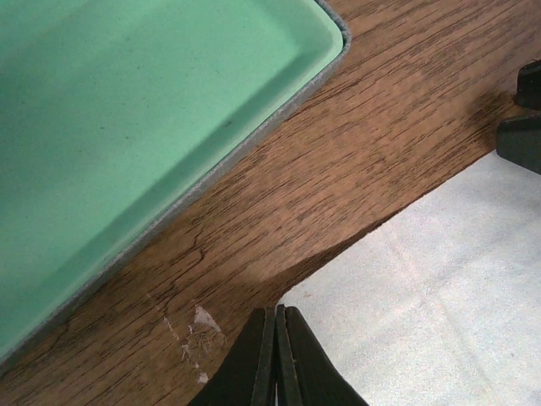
What's the range from the camera to the pale cloth seen at (x=439, y=288)? (Unit: centimetres) Digits only. 11.6
I'd like the distance from the camera to the open case seen at (x=153, y=111). (Unit: centimetres) Digits only. 10.8
Say which is nearer to the lens: point (x=453, y=40) or point (x=21, y=209). point (x=21, y=209)
Determine whether point (x=236, y=196) is located at a distance greater than 7.7 centimetres from the camera. True or false? True.
